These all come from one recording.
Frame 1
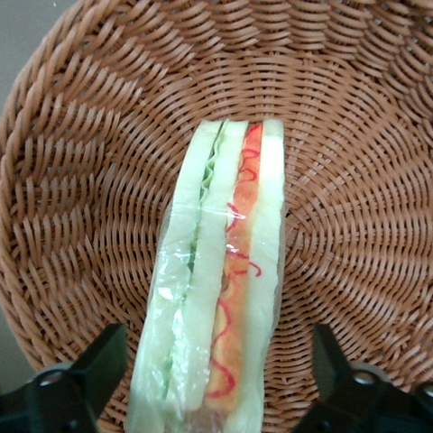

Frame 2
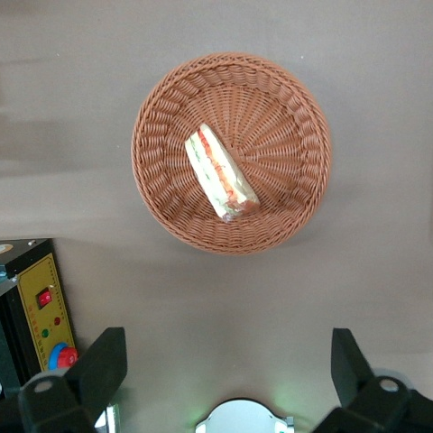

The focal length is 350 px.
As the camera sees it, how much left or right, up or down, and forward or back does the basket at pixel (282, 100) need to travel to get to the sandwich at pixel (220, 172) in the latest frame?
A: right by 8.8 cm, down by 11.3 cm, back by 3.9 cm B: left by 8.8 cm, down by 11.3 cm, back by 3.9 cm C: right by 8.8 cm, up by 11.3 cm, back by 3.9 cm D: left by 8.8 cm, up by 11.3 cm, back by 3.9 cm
B

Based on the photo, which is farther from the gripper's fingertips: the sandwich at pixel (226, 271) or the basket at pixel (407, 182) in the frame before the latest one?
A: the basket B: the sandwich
A

